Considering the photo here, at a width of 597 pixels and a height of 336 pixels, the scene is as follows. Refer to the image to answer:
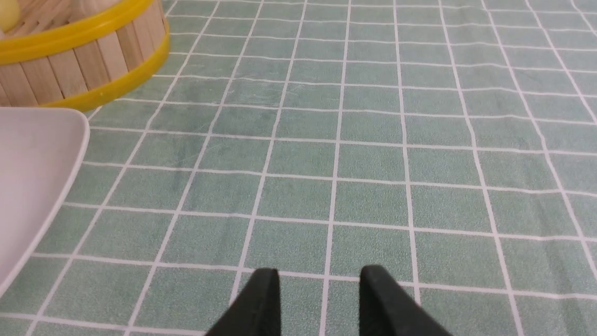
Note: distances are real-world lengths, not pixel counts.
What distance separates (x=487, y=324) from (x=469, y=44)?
308 millimetres

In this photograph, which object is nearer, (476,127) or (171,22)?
(476,127)

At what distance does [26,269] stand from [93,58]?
0.581 ft

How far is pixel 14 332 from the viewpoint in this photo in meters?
0.24

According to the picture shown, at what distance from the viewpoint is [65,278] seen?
0.872ft

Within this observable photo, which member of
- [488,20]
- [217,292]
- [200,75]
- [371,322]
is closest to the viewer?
[371,322]

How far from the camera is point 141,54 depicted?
413 millimetres

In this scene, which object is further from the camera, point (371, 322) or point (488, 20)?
point (488, 20)

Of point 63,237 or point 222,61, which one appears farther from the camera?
point 222,61

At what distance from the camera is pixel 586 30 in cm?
47.6

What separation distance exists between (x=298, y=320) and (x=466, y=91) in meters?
0.26

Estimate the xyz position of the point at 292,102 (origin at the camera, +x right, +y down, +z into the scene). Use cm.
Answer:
(-0.5, -5.5, 39.7)

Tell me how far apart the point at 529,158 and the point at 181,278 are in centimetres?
24.7

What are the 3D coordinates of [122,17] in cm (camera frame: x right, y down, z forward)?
(-14.0, -12.0, 38.3)

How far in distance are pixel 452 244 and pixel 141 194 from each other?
0.659 ft

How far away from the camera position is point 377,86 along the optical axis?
41.1 cm

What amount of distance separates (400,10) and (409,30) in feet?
0.16

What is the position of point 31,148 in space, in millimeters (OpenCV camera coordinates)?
(-187, -14, 335)

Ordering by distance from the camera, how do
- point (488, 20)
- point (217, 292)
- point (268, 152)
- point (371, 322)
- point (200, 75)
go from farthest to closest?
1. point (488, 20)
2. point (200, 75)
3. point (268, 152)
4. point (217, 292)
5. point (371, 322)

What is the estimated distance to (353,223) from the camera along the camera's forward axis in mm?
292

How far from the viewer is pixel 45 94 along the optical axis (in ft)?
1.21

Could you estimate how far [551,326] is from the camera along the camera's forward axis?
0.772ft

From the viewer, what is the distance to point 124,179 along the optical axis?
1.079 feet
